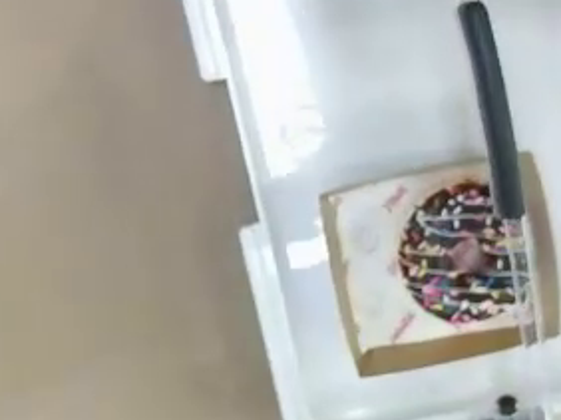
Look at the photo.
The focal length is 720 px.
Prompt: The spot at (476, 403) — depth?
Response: 48.3 cm

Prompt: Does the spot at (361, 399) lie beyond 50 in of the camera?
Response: no

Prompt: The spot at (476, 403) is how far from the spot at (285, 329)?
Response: 14.6 cm

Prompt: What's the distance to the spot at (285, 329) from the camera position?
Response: 48.3 cm

